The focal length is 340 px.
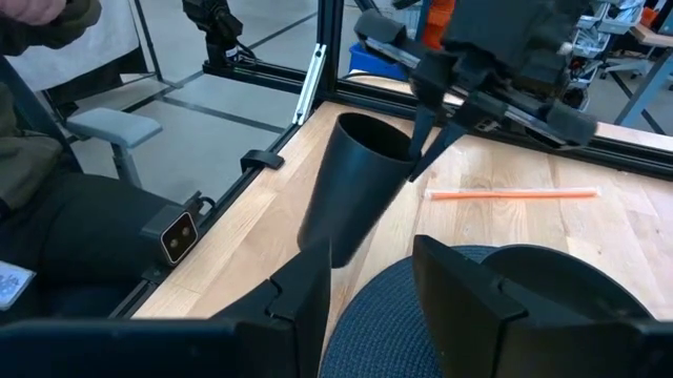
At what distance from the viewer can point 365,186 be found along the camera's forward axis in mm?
264

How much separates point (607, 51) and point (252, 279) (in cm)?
219.6

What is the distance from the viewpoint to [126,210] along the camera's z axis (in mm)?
677

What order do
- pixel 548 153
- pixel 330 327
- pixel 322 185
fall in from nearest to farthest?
pixel 322 185
pixel 330 327
pixel 548 153

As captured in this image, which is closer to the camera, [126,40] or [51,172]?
[51,172]

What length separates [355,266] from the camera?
1.242 feet

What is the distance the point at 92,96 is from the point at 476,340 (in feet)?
9.14

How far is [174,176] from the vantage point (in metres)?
1.71

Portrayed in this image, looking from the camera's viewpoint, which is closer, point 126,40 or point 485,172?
point 485,172

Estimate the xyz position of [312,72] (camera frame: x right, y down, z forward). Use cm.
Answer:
(-4.5, -21.0, 60.8)

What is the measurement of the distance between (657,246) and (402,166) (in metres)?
0.42

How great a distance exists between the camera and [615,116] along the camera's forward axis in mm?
2579

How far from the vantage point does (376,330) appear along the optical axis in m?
0.32

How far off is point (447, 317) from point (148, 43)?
297.9cm

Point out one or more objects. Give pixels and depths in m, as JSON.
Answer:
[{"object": "straw", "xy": [513, 193], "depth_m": 0.497}, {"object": "cup", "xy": [352, 189], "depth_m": 0.268}]

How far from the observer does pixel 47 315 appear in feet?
1.99

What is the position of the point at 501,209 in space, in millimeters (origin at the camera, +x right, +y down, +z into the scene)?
(226, 26, 471)

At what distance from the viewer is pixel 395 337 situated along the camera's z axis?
31.7cm
